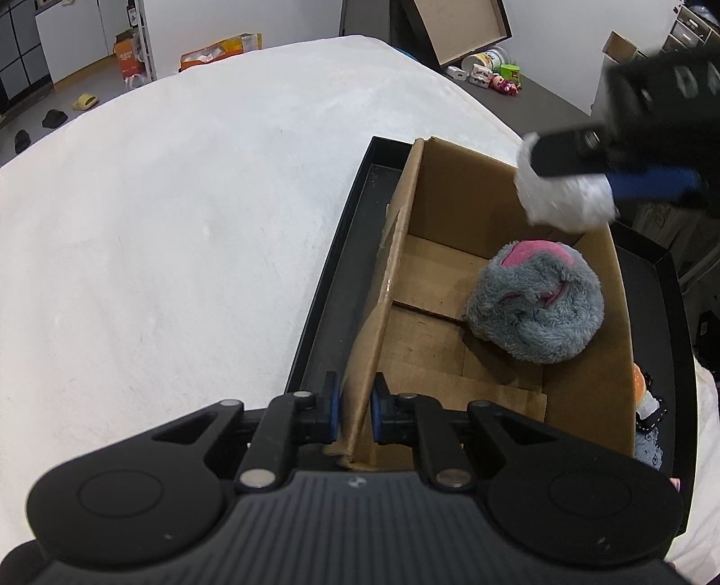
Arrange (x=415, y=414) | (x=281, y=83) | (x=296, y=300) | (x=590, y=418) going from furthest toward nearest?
(x=281, y=83) → (x=296, y=300) → (x=590, y=418) → (x=415, y=414)

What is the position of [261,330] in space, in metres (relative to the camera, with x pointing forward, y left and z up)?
(0.225, 0.065, -0.020)

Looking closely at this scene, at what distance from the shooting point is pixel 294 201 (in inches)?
11.39

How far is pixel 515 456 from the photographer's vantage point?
0.207 feet

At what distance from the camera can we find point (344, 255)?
262 mm

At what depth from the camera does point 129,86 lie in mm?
890

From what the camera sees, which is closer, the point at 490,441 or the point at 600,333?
the point at 490,441

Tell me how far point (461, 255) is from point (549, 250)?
0.096m

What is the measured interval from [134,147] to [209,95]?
14.1cm

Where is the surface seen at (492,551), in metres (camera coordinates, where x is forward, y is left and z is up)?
(0.039, -0.022, -0.040)

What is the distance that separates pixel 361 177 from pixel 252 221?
107mm

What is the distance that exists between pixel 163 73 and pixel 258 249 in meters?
1.375

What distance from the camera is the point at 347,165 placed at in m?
0.321

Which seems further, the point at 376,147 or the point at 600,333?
the point at 376,147

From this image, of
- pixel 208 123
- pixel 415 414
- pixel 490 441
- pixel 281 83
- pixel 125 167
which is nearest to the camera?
pixel 490 441

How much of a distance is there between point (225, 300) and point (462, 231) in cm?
19.0

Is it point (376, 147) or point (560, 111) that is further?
point (560, 111)

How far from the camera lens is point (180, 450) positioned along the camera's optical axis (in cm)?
6.3

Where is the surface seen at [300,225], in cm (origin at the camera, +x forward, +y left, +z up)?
(27.5, 4.7, 6.4)

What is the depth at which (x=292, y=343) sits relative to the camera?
0.223 metres

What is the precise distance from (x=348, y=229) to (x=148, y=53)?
4.926 ft

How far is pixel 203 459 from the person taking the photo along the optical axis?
0.063 metres

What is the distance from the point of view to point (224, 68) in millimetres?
434
